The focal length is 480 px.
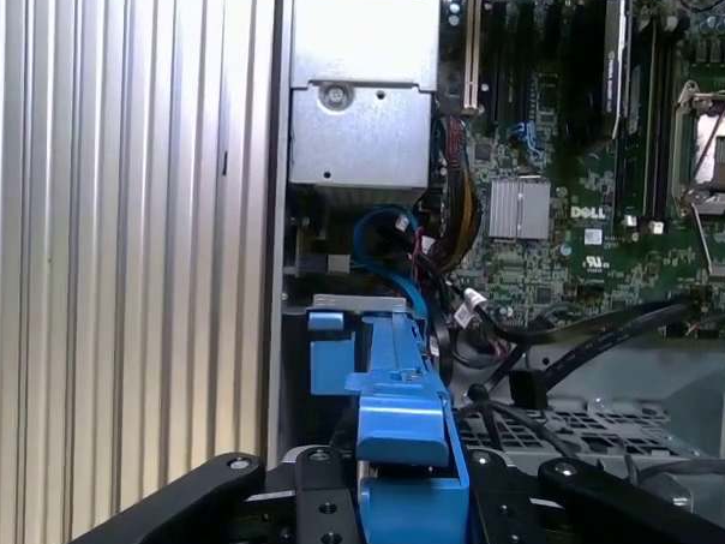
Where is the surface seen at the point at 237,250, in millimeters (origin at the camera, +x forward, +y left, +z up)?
(381, 101, 17)

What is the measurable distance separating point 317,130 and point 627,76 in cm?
19.8

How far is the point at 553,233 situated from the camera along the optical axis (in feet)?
1.176

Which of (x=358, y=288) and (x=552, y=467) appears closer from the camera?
(x=552, y=467)

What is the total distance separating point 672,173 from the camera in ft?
1.171

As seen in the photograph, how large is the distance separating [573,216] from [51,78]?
1.399ft

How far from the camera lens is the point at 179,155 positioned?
1.244 feet

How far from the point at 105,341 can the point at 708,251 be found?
47.6cm

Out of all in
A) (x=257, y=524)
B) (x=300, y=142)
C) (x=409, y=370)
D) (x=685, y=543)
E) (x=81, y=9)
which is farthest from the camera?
(x=81, y=9)

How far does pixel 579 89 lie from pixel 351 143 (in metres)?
0.194

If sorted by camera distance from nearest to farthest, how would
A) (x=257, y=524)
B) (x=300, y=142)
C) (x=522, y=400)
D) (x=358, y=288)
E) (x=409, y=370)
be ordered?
(x=257, y=524), (x=409, y=370), (x=522, y=400), (x=300, y=142), (x=358, y=288)

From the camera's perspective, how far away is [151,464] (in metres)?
0.382

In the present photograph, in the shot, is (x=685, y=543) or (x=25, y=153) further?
(x=25, y=153)

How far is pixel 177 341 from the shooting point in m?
0.381

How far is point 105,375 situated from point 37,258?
0.109 m

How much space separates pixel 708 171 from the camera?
13.97 inches

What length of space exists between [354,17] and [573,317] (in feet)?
0.877

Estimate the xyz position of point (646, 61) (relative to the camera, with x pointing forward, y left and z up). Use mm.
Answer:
(340, -202, 150)

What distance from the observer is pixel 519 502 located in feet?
0.302

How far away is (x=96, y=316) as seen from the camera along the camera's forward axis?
380mm

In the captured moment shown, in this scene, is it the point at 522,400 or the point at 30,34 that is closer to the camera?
the point at 522,400

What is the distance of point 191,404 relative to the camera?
15.05 inches

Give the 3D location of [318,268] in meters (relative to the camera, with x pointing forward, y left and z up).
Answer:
(0.241, 0.022, 0.002)
